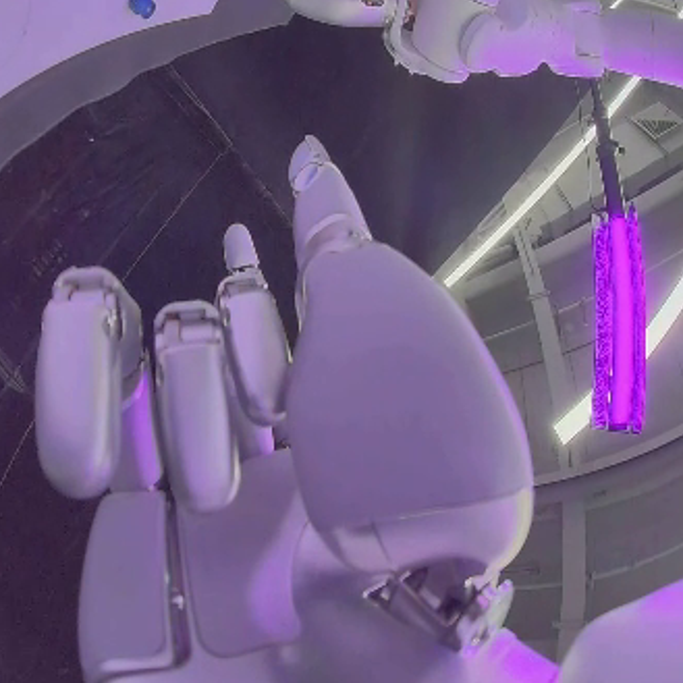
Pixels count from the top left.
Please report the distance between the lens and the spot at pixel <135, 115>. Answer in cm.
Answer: The depth is 53.3 cm.
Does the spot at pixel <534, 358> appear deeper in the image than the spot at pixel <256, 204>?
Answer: yes
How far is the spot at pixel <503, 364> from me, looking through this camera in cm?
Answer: 258.4 cm.
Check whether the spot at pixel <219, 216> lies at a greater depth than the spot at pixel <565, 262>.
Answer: no
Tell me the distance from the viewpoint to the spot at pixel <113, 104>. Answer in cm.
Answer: I'd estimate 47.4 cm.
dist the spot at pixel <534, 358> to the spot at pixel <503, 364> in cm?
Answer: The distance is about 31.7 cm.
